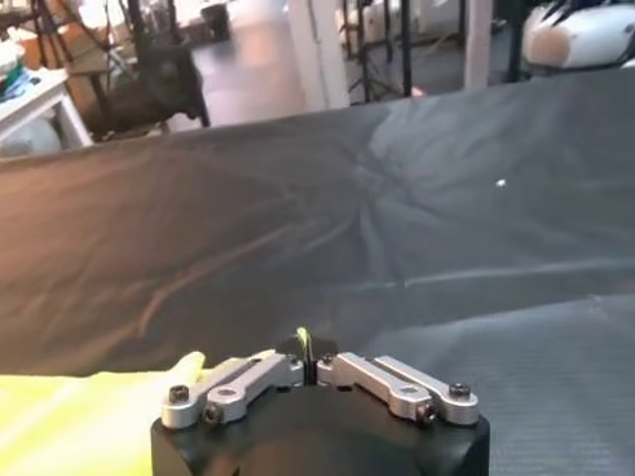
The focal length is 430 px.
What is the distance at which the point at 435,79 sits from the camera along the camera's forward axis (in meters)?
2.66

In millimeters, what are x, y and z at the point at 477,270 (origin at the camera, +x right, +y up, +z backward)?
(103, -22, -284)

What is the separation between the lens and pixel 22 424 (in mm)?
223

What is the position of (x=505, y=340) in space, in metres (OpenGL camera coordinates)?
(0.103, -0.057, -0.242)

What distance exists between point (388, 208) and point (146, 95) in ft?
5.79

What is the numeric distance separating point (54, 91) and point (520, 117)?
3.700ft

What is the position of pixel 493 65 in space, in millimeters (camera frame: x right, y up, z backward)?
(1062, 1047, -2683)

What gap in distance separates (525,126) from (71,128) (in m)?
1.18

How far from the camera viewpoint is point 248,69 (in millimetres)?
3528

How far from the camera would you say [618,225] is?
0.978ft

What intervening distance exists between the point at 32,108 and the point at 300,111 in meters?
1.82

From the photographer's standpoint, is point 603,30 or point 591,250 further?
point 603,30

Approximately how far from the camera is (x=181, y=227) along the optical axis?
0.38m

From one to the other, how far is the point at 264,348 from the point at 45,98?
1.11 metres

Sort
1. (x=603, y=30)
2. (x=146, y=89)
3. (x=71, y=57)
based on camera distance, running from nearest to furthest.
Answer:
(x=146, y=89) < (x=603, y=30) < (x=71, y=57)

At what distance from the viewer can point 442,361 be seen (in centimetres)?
23.7

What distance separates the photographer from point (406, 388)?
0.16 metres

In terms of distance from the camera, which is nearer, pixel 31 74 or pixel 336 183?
pixel 336 183

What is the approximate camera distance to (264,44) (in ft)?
13.34

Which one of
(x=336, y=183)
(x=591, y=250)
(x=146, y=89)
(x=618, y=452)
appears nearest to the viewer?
(x=618, y=452)

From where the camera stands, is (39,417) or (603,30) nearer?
(39,417)

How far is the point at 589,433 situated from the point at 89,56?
3.44 m

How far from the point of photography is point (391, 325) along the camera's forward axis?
0.856ft
